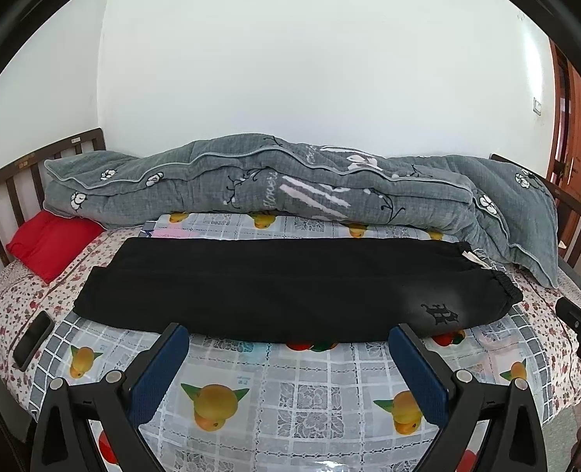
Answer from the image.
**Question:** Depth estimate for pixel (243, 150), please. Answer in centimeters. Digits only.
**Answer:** 63.7

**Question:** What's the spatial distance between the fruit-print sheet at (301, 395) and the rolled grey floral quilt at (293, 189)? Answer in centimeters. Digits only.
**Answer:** 45.4

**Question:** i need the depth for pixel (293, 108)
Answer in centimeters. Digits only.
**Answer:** 76.9

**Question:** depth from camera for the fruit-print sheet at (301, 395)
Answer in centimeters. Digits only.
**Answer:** 24.7

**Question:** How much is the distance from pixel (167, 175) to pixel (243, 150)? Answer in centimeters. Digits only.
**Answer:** 23.5

